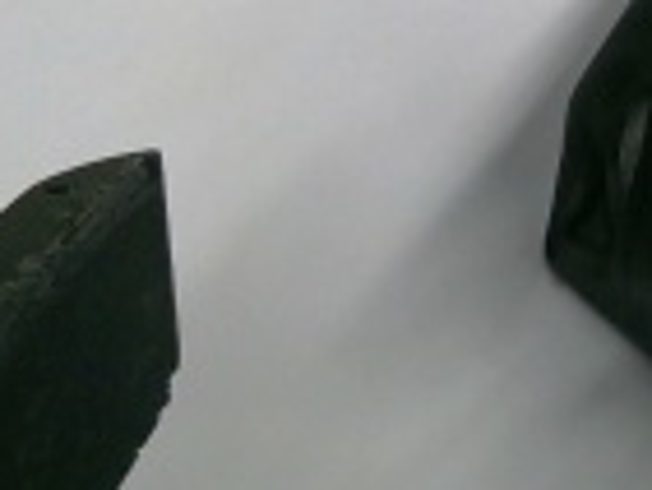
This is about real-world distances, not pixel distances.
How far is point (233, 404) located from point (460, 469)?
1.71 inches

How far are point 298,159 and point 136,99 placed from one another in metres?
0.04

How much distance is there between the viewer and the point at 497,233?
0.661 feet

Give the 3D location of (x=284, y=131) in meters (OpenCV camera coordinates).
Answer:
(-0.008, -0.024, 0.217)

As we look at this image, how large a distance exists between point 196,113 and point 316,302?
5.2cm

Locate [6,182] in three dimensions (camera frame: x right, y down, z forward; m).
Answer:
(-0.064, -0.014, 0.219)

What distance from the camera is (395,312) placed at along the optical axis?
0.648ft

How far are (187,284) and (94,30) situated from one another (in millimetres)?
67

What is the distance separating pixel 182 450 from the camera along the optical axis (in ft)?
0.63

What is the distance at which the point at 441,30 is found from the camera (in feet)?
0.73

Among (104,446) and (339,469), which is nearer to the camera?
(104,446)

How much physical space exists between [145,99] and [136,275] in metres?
0.14

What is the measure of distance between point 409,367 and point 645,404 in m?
0.04

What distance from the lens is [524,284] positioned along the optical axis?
0.644 feet

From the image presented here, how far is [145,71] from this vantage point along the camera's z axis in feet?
0.74

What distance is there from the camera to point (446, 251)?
20.1cm

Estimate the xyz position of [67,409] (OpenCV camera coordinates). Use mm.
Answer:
(-19, 12, 82)

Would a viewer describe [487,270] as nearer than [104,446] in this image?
No

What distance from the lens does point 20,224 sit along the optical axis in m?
0.09

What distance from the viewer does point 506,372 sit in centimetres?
19.0
